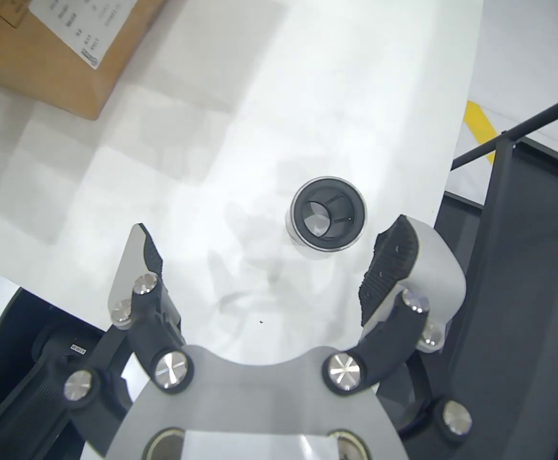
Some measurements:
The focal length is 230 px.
How far does the small hollow black cylinder seen at (327, 218) lie from the point of view of this shot?
22.6 cm.
What depth would a depth sensor at the camera report for the point at (320, 287)?
23.0 cm.
Would the point at (256, 84) be more than 13 cm from the camera in this shot? True or false?
True.
What is the depth value of the point at (137, 421)?
5.2 cm.
Checking: how far is the point at (406, 327) from my camera right now?
7.1 cm.
